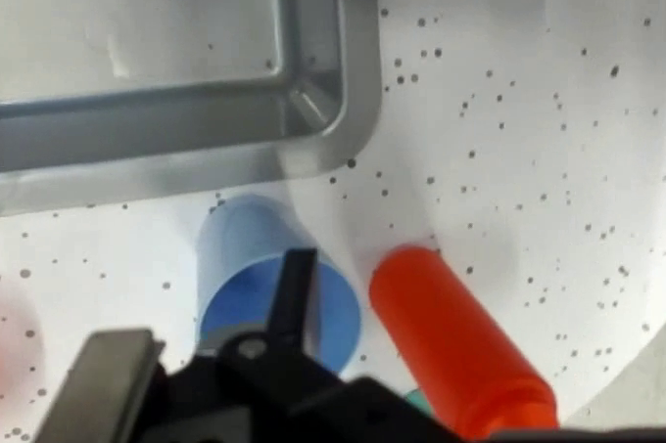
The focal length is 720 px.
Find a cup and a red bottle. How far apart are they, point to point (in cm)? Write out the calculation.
Cup: at (233, 253), depth: about 21.6 cm
Red bottle: at (449, 329), depth: about 23.3 cm
Difference in the image plane: about 7.1 cm
Depth difference = 23.3 - 21.6 = 1.7 cm
Straight-line distance = sqrt(difference in the image plane^2 + depth difference^2) = sqrt(7.1^2 + 1.7^2) = 7.3 cm
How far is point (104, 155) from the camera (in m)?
0.239
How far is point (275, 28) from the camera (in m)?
0.305
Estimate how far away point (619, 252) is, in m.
0.310
